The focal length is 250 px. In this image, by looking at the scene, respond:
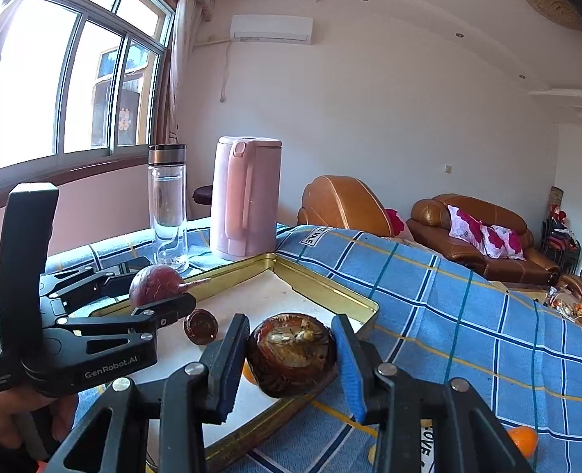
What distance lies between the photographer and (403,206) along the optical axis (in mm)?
2568

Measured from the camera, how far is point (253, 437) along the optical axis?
0.456 ft

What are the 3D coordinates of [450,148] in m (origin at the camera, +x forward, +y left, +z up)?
(2.340, -1.822, 1.041)

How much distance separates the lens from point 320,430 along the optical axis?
169 millimetres

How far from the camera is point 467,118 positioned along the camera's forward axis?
2.202 m

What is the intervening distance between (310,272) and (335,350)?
0.248 metres

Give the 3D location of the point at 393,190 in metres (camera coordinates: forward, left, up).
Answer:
(2.519, -1.096, 0.501)

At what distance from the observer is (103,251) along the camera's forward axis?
0.384 metres

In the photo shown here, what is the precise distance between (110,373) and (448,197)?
2986 millimetres

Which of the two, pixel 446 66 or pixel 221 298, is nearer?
pixel 221 298

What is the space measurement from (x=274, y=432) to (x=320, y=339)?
0.455 ft

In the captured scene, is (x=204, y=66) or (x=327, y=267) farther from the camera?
(x=204, y=66)

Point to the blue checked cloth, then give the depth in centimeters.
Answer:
[470, 302], 32.1 centimeters

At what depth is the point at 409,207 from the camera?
256.7 centimetres

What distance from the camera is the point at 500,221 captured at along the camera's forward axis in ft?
7.406

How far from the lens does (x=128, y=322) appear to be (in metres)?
0.124

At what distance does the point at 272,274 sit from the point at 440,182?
9.148 feet

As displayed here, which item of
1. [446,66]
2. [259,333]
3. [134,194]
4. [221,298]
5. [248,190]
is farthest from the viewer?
[446,66]
